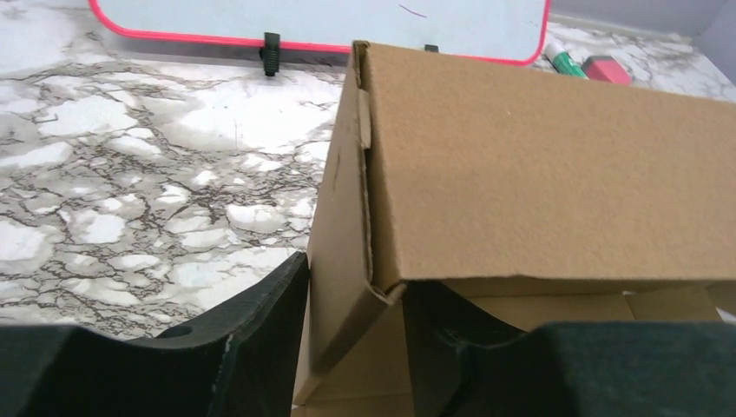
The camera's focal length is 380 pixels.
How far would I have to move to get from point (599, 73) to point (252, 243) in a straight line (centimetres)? Best guess: 46.4 cm.
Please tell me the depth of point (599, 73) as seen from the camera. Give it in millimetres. It's about 464 mm away.
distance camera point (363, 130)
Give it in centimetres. That's 8.9 cm.
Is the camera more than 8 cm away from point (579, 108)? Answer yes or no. Yes.
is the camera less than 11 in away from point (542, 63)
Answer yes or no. No.
